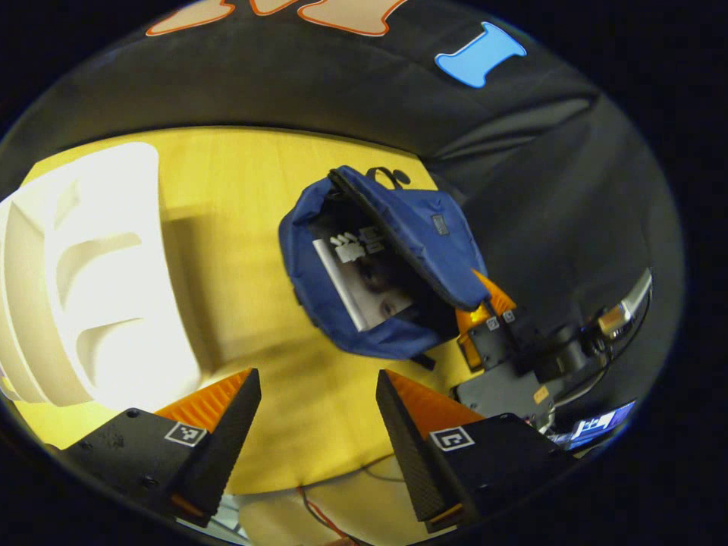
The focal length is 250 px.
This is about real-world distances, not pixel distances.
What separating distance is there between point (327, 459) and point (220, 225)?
0.437 m

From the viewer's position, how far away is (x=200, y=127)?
0.314m

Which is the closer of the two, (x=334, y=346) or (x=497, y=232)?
(x=334, y=346)

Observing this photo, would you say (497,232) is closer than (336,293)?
No

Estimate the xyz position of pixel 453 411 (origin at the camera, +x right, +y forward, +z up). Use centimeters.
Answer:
(4.9, 9.8, -7.7)

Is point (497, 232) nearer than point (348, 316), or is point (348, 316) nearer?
point (348, 316)

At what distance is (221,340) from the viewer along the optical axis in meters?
0.257

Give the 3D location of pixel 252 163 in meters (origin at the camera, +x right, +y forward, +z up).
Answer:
(-0.193, 0.367, 0.231)

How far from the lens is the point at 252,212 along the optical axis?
341mm

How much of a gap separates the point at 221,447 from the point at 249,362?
0.231 metres

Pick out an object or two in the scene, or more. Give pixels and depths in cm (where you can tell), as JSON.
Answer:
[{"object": "blue schoolbag", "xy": [422, 235]}, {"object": "book", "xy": [366, 280], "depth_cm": 36.0}, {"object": "white bookshelf", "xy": [95, 280]}, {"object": "yellow table", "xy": [233, 196], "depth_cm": 33.0}, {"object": "cable", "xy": [321, 516]}]

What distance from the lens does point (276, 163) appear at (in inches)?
15.54

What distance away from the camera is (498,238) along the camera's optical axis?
591 millimetres

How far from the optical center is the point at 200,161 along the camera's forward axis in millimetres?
308

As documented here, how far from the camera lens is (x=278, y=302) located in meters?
0.317

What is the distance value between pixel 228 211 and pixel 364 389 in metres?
0.375

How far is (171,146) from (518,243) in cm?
81.7

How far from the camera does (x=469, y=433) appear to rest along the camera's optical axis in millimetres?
71
